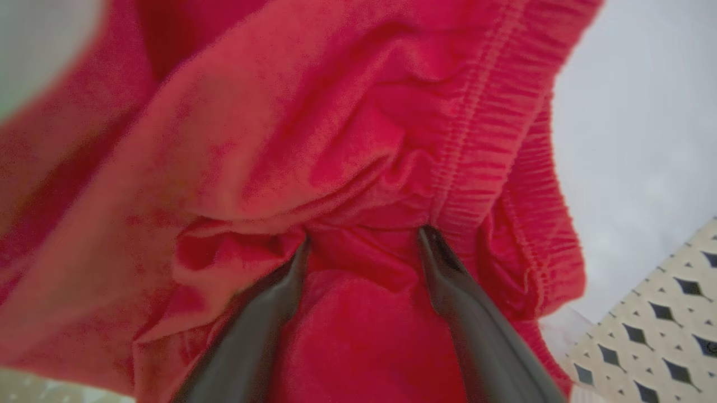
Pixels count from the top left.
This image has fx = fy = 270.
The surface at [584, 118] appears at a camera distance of 11cm.
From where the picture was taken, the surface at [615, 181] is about 12cm away.
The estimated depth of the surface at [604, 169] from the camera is 12cm.
